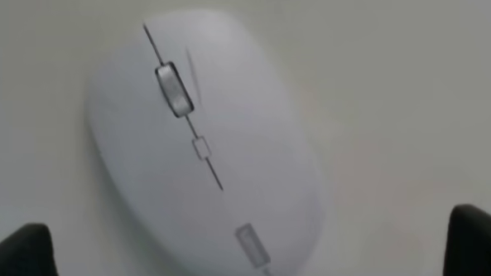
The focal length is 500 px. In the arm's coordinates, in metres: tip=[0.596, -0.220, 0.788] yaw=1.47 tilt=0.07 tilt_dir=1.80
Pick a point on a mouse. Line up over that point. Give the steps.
Mouse: pixel (206, 154)
Where the gripper would land: (253, 152)
Offset right in the image ~ -0.013 m
Offset up in the image ~ 0.001 m
Image right, in the arm's axes = (cos(yaw), sin(yaw)) = (cos(1.47), sin(1.47)) = (0.101, 0.995)
Image up, in the arm's axes = (-sin(yaw), cos(yaw)) = (-0.995, 0.101)
Move = offset right * image right + offset up * image up = -0.013 * (0.101, 0.995) + 0.001 * (-0.995, 0.101) = (-0.002, -0.013) m
New position = tip + move = (0.596, -0.220) + (-0.002, -0.013) = (0.594, -0.233) m
Distance to move = sqrt((-0.002)**2 + (-0.013)**2) = 0.013 m
Lined up already (within 0.02 m)? 0.013 < 0.02, so yes
